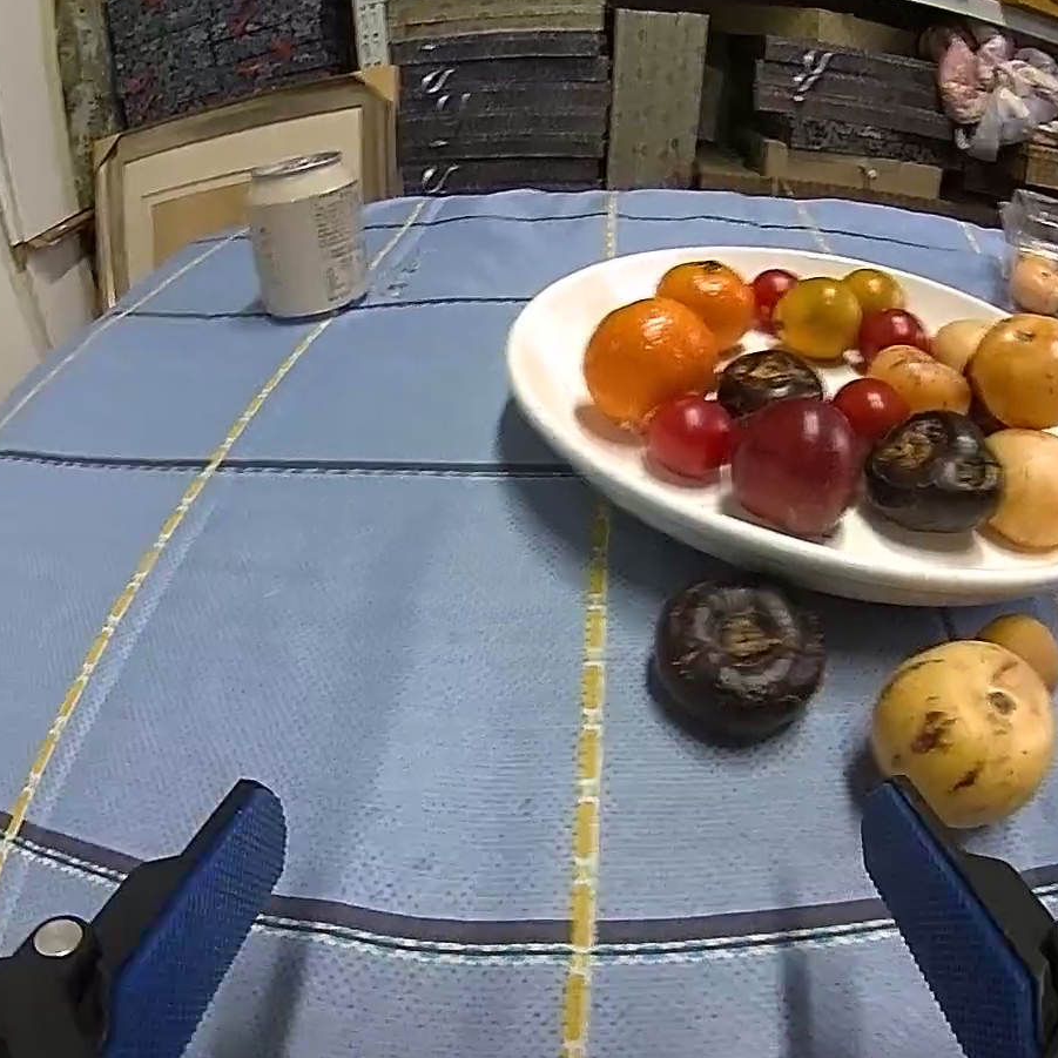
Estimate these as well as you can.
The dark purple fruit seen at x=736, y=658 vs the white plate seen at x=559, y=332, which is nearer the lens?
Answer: dark purple fruit
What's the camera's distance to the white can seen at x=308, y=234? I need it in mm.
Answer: 340
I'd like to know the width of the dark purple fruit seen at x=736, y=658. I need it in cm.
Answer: 4.2
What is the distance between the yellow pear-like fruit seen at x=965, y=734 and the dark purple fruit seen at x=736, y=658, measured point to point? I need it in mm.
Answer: 57
